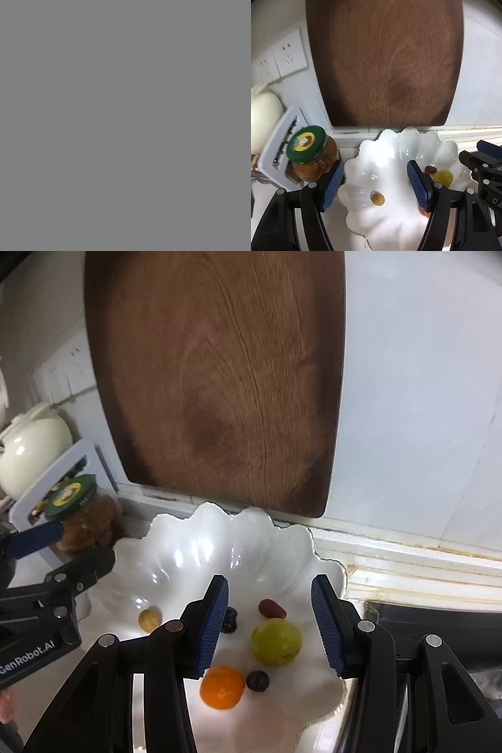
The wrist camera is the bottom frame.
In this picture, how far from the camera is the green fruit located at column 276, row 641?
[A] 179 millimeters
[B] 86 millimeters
A

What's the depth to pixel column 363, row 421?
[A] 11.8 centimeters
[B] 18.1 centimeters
B

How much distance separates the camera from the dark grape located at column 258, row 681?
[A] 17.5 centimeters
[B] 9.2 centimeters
A

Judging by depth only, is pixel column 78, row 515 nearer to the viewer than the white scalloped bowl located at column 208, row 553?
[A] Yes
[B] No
A

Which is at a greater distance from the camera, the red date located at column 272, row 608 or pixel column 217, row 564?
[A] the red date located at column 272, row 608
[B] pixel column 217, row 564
B

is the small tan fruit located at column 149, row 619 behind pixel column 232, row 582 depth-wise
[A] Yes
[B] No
B

